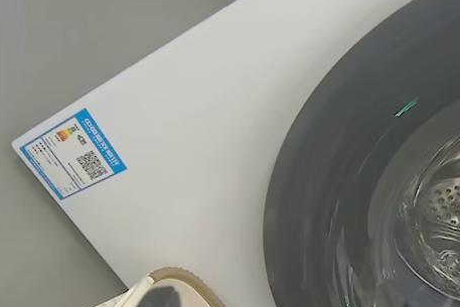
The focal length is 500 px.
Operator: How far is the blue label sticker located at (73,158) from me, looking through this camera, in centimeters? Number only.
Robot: 47.4
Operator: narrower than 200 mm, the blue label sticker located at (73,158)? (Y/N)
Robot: Y
